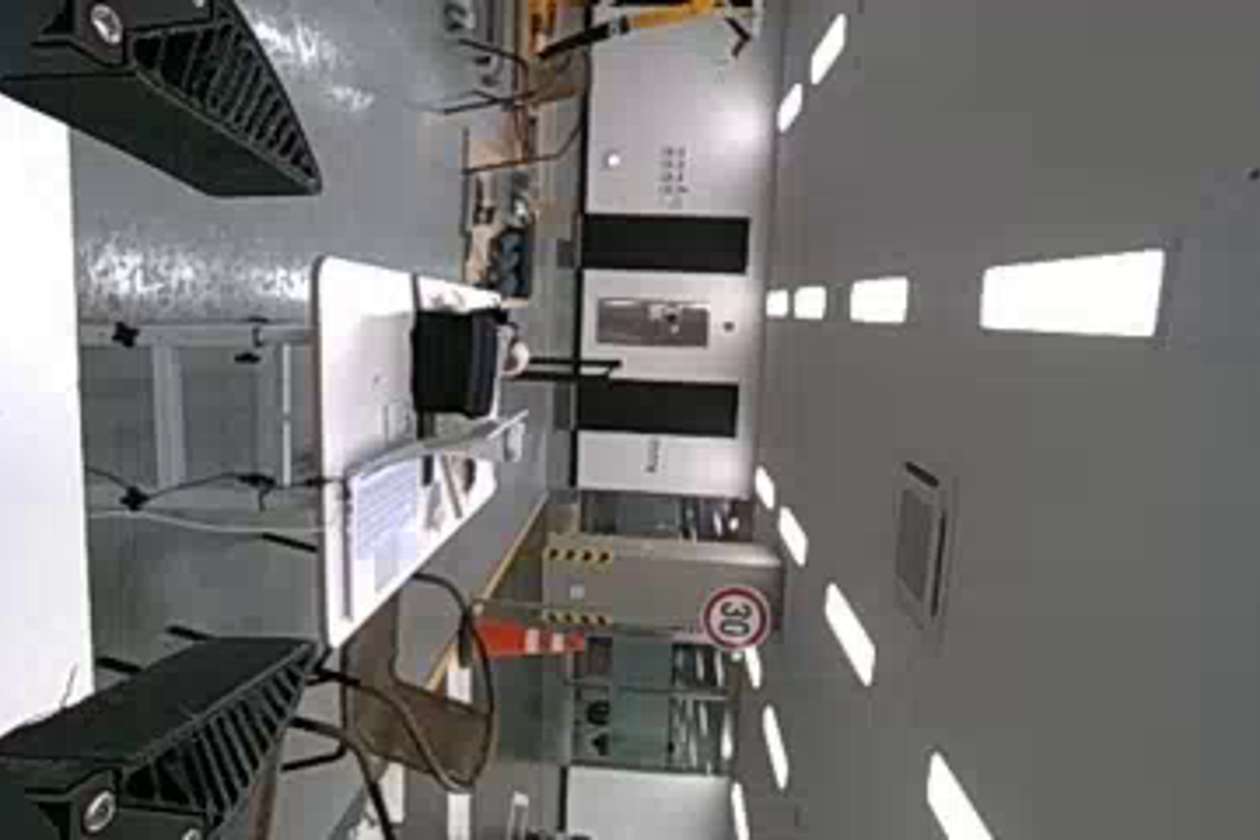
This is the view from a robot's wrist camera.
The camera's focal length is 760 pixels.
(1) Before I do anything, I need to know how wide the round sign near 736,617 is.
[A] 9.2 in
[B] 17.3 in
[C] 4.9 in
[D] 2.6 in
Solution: B
